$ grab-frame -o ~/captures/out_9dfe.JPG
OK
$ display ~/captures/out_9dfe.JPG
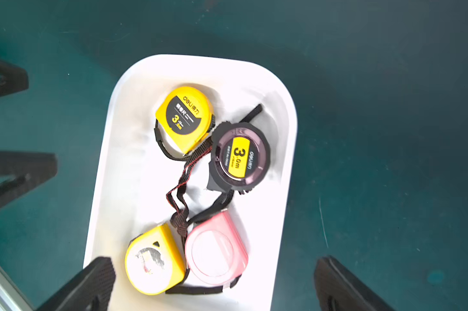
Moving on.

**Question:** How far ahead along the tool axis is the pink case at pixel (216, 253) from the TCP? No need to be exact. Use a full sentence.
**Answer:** Looking down the gripper's axis, the fingertips are behind the pink case at pixel (216, 253) by 9 cm.

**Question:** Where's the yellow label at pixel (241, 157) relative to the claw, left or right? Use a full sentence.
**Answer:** Compared with the jaws, the yellow label at pixel (241, 157) is off to the right.

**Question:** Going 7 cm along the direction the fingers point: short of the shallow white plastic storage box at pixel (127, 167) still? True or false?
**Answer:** True

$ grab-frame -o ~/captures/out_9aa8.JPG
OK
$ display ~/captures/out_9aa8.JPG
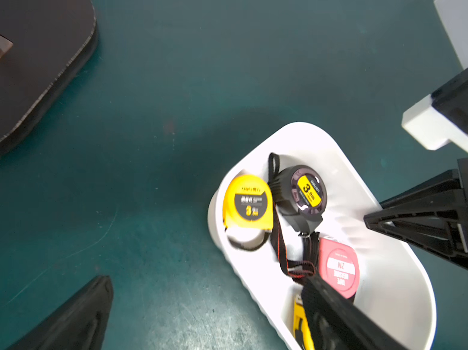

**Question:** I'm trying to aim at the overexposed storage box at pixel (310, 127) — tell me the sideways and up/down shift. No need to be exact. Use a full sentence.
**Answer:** The sideways and vertical offset from the gripper's axis to the overexposed storage box at pixel (310, 127) is 10 cm to the right and 4 cm up.

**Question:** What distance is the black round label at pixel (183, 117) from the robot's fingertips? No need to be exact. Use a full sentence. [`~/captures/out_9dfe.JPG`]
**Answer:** Measured from the fingertips, the black round label at pixel (183, 117) is 15 cm away.

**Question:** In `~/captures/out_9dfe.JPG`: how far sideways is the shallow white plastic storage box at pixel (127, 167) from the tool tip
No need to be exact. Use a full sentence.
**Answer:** The sideways correction needed to align the end effector with the shallow white plastic storage box at pixel (127, 167) is 9 cm to the left.

